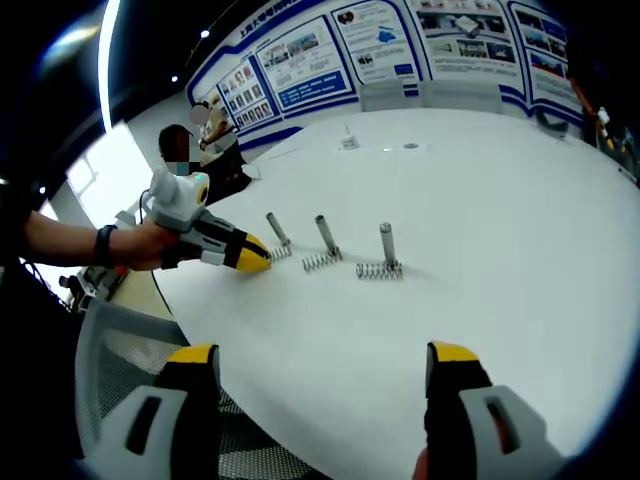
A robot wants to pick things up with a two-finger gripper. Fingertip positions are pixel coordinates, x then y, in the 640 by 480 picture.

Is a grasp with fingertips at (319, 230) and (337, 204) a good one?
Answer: No

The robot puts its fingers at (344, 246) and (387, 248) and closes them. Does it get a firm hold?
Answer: No

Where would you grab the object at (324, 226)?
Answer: [[324, 247], [336, 228]]

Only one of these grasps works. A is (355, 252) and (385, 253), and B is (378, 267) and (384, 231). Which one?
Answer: B

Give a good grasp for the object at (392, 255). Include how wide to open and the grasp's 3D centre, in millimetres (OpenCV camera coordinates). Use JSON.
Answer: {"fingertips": [[376, 260], [379, 238]], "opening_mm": 32, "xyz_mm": [58, 1, 220]}

